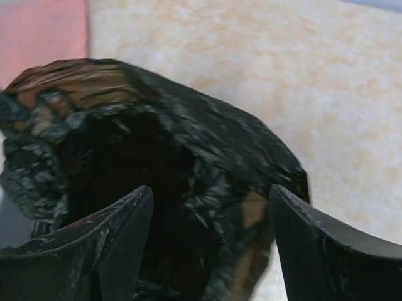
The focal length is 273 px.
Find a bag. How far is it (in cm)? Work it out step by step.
Location: (140, 144)
Edge pixels: (4, 89), (269, 253)
Size in the image = √((269 - 4)² + (253 - 89)²) = 312 px
Actual size ≈ 29.8 cm
Distance from the camera = focal length · actual size / size in the image = 273 · 29.8 / 312 = 26.1 cm
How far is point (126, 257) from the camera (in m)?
0.105
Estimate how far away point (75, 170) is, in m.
0.254
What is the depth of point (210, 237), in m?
0.244
